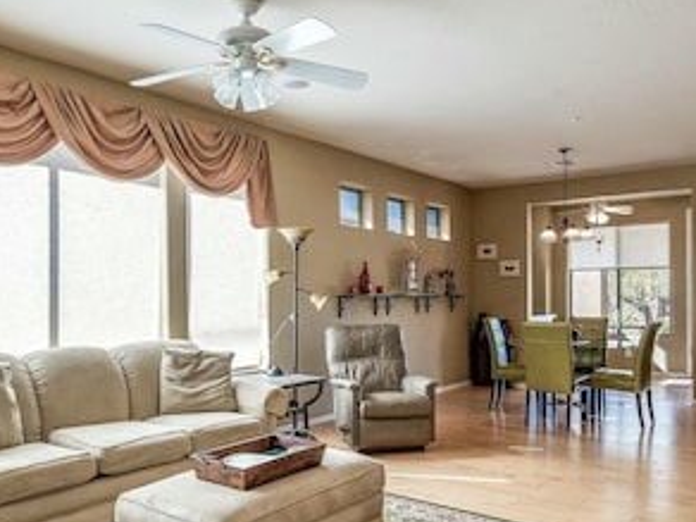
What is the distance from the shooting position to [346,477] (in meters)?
2.78

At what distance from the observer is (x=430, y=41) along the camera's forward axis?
386 cm

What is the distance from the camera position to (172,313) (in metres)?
4.66

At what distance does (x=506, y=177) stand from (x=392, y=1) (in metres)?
5.52

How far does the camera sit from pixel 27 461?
279cm

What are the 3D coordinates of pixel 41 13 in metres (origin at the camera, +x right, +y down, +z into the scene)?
(-1.64, -1.30, 3.27)

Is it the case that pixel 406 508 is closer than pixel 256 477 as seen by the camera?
No

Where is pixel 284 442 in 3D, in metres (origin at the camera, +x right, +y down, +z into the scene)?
(-0.32, 0.88, 2.93)

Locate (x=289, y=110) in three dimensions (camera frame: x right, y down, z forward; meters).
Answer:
(-0.51, -1.22, 5.21)

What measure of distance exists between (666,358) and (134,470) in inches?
339

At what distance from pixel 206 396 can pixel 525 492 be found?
2196mm

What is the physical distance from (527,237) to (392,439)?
473 cm

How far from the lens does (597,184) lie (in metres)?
8.40

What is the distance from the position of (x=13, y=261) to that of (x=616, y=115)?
4868mm

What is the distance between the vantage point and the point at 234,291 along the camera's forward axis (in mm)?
5277

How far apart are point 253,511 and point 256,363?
3230 mm

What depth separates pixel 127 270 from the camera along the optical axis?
444 centimetres

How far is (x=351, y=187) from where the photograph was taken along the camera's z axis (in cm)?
675

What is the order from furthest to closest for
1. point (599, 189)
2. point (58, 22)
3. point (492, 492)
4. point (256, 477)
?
point (599, 189) > point (492, 492) > point (58, 22) > point (256, 477)

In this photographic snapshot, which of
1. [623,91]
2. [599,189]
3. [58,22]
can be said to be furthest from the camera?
[599,189]

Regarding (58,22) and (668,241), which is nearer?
(58,22)

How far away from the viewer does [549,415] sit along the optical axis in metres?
6.61

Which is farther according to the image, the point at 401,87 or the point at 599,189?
the point at 599,189
